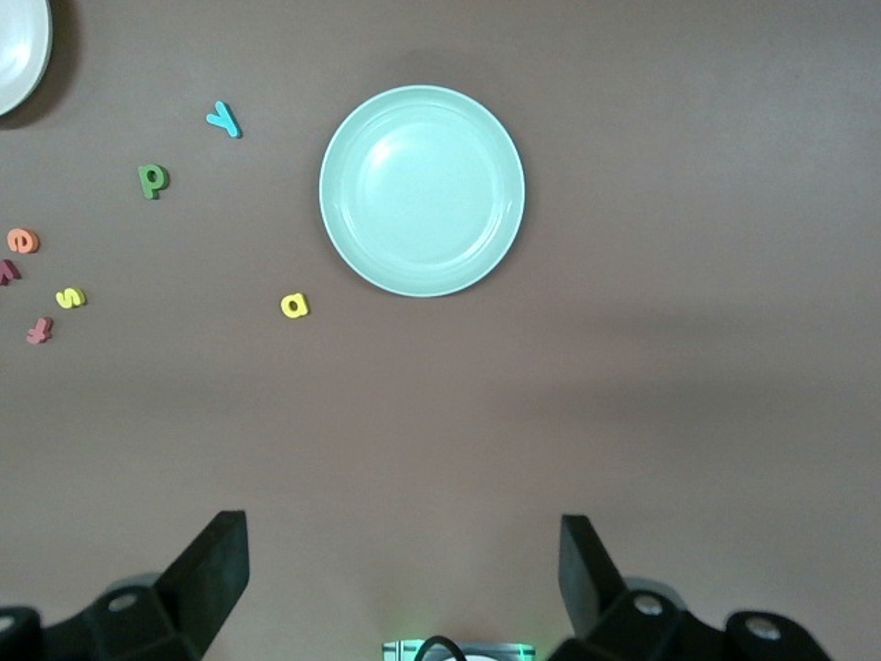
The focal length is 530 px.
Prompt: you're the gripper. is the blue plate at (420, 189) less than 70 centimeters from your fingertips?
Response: yes

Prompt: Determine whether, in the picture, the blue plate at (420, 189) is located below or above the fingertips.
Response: above

